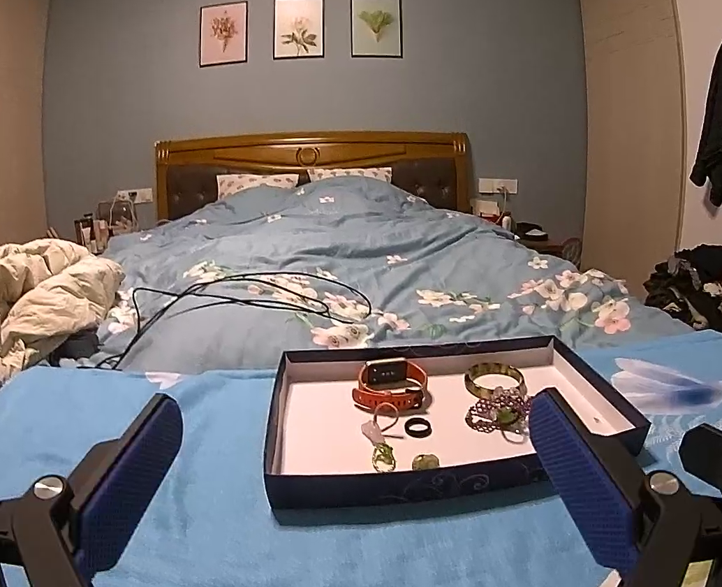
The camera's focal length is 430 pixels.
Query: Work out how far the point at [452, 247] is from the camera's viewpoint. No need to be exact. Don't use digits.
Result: one hundred forty centimetres
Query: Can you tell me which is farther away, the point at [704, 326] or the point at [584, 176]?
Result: the point at [584, 176]
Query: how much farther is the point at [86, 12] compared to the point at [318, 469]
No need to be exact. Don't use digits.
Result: one hundred sixty-five centimetres
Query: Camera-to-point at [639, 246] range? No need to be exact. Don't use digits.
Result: two hundred one centimetres
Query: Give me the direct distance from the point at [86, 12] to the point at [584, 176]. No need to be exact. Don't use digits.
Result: three hundred fifty-one centimetres
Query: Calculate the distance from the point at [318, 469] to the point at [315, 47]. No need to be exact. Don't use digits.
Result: two hundred forty-three centimetres
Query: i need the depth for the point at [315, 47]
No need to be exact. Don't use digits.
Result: two hundred seventeen centimetres
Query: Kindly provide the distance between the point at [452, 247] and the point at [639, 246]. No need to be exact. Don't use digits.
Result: one hundred thirty-eight centimetres
